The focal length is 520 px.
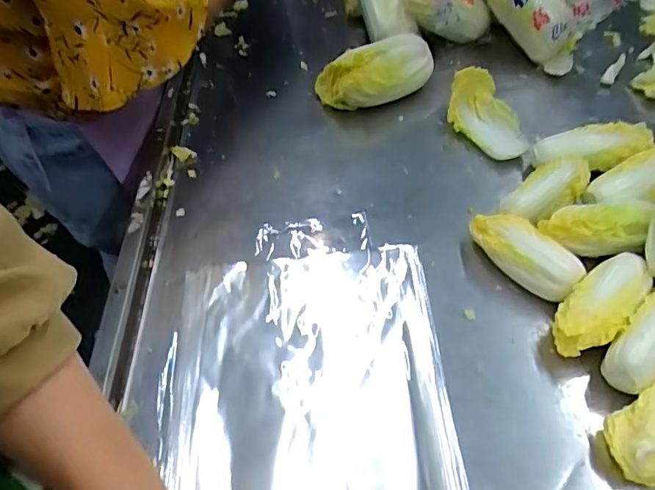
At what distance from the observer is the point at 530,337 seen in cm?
46.9

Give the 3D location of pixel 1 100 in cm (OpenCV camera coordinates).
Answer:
(-39.3, -17.5, 63.0)

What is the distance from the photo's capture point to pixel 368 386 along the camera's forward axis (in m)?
0.455

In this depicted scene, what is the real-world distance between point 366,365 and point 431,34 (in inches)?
20.67

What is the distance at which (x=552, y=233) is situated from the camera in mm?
480

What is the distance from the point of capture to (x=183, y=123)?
71.3 cm

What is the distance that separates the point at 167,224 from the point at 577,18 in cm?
57.0

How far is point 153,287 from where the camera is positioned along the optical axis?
21.38 inches

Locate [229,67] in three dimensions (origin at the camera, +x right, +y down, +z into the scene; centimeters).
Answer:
(-15.2, -27.6, 80.9)

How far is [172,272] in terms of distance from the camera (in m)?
0.546

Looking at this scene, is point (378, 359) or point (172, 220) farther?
point (172, 220)

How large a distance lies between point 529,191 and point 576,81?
29.4cm

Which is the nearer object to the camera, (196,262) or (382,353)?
(382,353)

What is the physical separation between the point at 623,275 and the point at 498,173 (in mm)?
198

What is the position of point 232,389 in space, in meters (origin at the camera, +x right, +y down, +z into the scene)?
(-0.083, 0.126, 0.457)

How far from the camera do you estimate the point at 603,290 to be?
0.436 metres

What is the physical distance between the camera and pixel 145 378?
47.4 centimetres

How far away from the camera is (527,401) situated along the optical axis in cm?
43.2

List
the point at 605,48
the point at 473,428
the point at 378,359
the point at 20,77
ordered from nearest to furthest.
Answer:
the point at 473,428, the point at 378,359, the point at 20,77, the point at 605,48

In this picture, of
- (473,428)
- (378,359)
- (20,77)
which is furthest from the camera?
(20,77)

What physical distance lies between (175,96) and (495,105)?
429 mm

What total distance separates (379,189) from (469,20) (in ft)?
1.065

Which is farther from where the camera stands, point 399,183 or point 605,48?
point 605,48
